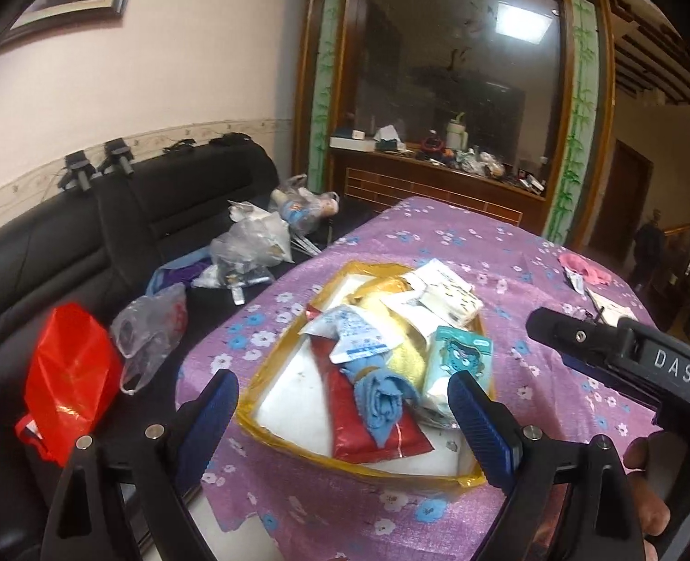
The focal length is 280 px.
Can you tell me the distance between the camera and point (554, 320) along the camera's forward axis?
0.389ft

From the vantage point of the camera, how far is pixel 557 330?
0.373 ft

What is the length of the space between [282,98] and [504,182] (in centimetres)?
150.8

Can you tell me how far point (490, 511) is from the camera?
5.86 inches

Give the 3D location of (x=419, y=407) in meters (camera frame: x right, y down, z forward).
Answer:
(0.058, 0.097, 0.198)

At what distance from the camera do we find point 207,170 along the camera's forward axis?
110.6cm

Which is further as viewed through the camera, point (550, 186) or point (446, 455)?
point (550, 186)

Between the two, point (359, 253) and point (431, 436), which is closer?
point (431, 436)

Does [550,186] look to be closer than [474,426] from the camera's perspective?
No

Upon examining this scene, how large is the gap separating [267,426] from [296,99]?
1.783 m

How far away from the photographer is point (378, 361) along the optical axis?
0.740 ft

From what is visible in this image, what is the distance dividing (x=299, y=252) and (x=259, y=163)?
59.1 centimetres

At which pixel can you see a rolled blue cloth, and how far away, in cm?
[384, 399], 18.3 cm

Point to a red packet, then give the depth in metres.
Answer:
(351,434), 0.184 metres

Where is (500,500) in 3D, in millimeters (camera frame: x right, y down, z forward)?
(131, 182, 155)

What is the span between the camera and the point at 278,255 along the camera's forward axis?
3.599 ft

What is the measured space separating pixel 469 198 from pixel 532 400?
4.103ft

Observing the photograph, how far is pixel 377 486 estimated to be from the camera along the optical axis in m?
0.176

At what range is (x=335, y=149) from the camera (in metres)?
1.516
